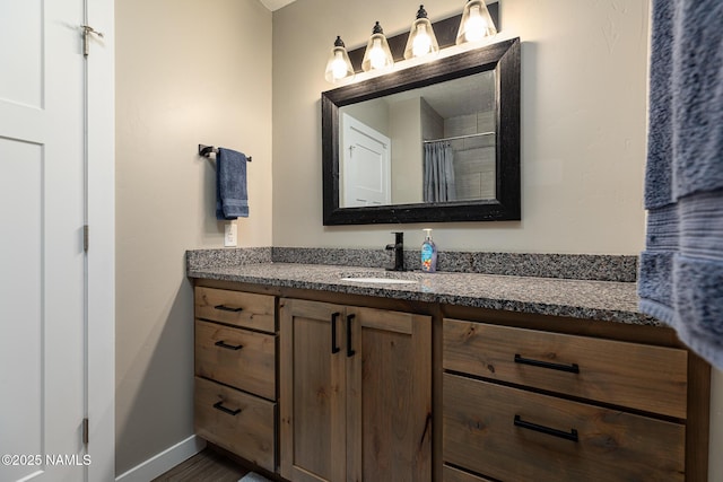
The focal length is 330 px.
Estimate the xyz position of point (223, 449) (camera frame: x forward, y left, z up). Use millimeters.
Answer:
(1592, 664, -1003)

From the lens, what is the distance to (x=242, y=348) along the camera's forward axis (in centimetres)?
139

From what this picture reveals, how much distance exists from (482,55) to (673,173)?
1262mm

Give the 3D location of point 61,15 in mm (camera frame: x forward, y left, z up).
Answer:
(1182, 1069, 805)

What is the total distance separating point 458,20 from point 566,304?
4.23 ft

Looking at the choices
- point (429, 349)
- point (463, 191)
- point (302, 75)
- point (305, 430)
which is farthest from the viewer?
point (302, 75)

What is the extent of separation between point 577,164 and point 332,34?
4.59 feet

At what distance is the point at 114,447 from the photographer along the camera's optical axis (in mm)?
1318

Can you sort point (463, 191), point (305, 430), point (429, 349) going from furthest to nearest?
point (463, 191) > point (305, 430) > point (429, 349)

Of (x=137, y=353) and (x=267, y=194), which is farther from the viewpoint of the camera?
(x=267, y=194)

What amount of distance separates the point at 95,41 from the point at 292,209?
3.56ft

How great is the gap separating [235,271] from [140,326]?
1.45 feet

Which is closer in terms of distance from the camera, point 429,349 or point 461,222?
point 429,349

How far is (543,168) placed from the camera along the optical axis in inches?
50.8

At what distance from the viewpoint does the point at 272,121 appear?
2.04m

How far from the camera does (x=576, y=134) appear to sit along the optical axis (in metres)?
1.23

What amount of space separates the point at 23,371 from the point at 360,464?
1173 mm

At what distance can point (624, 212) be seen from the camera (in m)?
1.15

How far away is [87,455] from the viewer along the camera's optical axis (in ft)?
4.09

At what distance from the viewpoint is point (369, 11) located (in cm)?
168

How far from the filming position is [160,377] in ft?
4.87

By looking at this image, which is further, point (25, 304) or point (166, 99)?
point (166, 99)

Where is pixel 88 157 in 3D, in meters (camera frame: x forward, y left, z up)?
(1.25, 1.03, 0.32)
